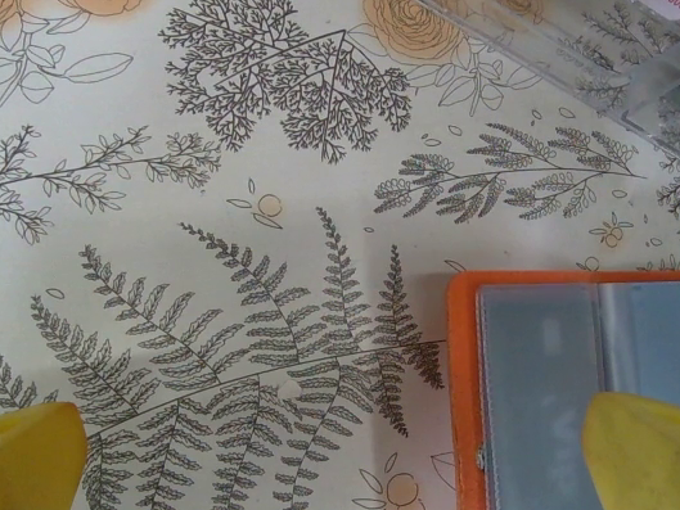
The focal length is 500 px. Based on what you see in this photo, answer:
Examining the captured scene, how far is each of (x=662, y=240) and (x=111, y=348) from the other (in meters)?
0.202

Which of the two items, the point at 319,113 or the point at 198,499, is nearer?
the point at 198,499

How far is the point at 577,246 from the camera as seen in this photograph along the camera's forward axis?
18.7 cm

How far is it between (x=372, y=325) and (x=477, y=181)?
0.210ft

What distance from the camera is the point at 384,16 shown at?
0.579 ft

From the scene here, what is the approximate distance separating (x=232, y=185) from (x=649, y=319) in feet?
0.496

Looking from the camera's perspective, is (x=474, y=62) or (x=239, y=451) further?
(x=474, y=62)

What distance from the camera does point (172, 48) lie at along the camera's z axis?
0.157 meters

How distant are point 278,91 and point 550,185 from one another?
0.105 meters

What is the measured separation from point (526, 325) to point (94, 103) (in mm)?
150

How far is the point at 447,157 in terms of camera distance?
17.7 centimetres

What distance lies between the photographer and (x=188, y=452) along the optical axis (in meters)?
0.148

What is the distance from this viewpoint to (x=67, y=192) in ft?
0.478

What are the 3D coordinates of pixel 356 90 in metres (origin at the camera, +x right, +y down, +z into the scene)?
(0.006, -0.057, 0.171)

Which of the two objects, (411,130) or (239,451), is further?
(411,130)

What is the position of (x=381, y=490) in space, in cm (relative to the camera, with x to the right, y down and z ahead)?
(1.3, 7.4, 16.1)

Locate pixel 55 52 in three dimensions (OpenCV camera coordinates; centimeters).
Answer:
(-8.8, -6.3, 14.8)

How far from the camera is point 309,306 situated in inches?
6.31

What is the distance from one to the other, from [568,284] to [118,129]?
0.153 m

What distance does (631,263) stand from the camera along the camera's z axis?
19.2cm

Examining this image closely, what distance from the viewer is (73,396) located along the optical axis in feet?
0.463
